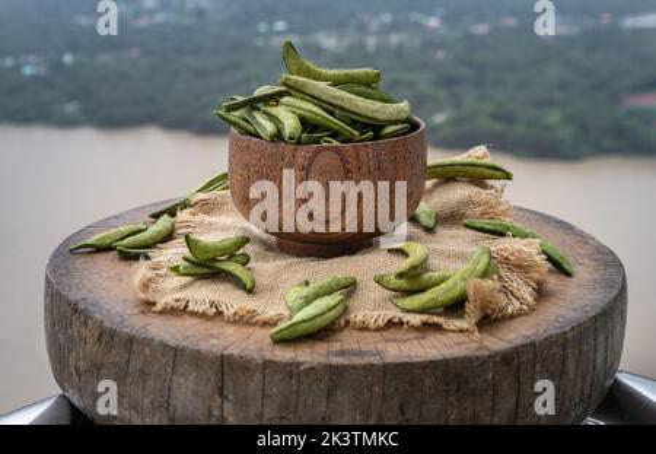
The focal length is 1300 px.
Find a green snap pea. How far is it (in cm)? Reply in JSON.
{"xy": [349, 101], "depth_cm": 71.7}
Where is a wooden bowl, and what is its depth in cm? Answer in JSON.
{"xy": [325, 171], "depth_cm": 70.6}
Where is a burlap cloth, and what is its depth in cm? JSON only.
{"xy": [359, 264], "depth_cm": 72.6}
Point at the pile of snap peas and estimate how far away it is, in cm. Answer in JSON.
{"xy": [318, 105], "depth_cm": 72.2}
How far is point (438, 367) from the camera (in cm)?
63.5
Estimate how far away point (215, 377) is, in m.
0.641
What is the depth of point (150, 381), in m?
0.658
